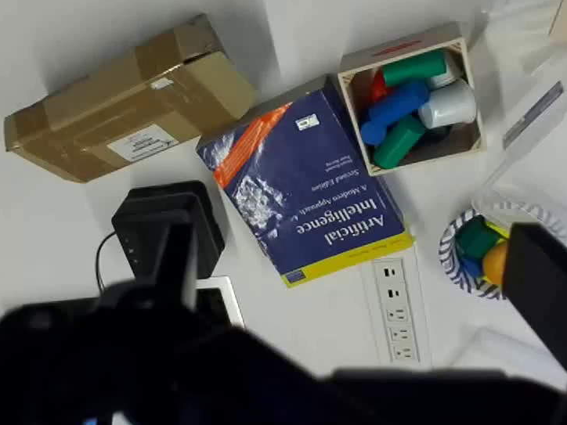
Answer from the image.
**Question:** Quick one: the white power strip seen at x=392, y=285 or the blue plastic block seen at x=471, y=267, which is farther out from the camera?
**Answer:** The white power strip.

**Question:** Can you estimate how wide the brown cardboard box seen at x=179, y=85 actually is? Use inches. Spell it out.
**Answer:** Four inches.

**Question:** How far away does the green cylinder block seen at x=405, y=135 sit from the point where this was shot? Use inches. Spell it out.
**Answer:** Twenty-three inches.

